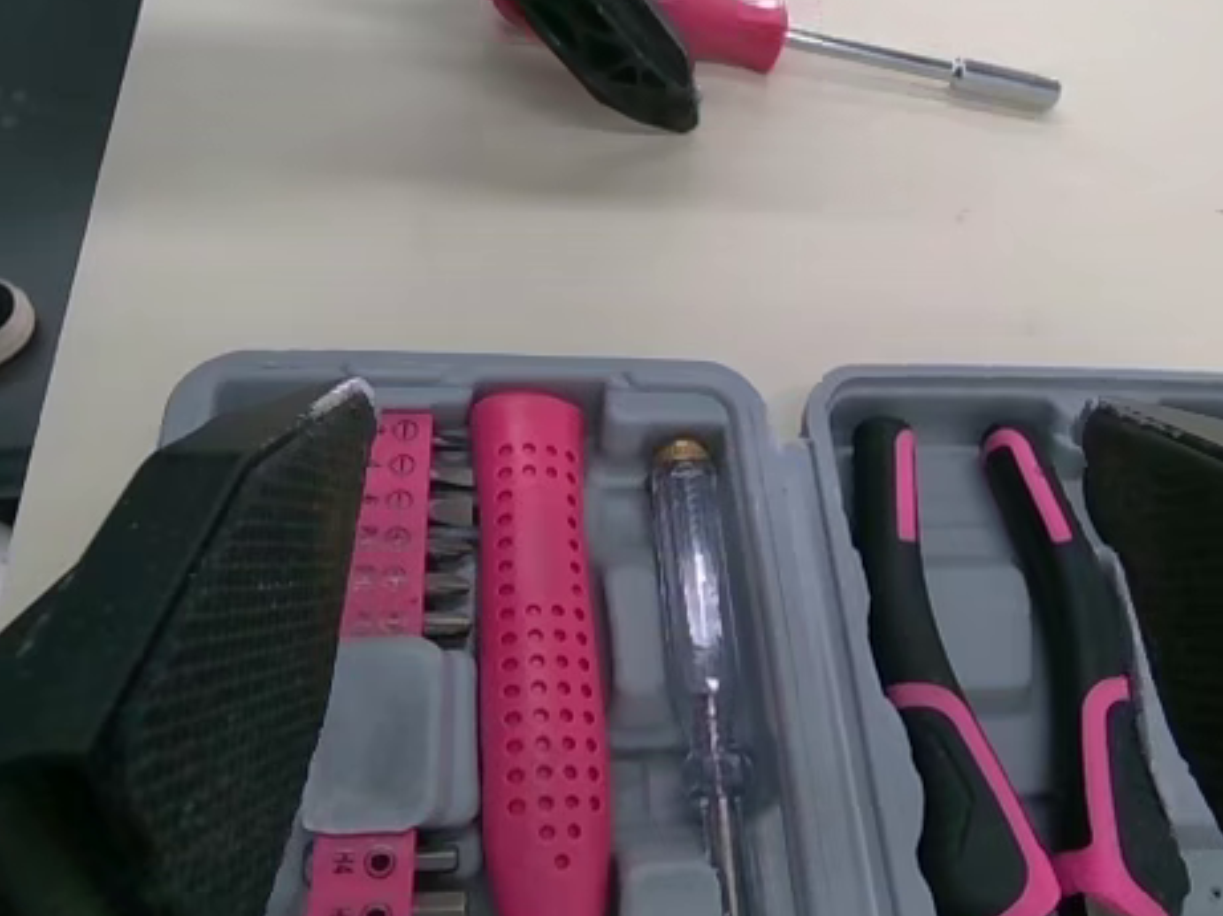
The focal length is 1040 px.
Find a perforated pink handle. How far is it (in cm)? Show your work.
Location: (534, 659)
Edges: (477, 679), (602, 675)
Size in pixels = √((602 − 477)² + (679 − 675)²) = 125 px
Actual size ≈ 2.2 cm
Depth = focal length × actual size / size in pixels = 1040 × 2.2 / 125 = 18.3 cm
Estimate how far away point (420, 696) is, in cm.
17.4
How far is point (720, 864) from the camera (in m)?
0.171
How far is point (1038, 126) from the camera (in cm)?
30.9
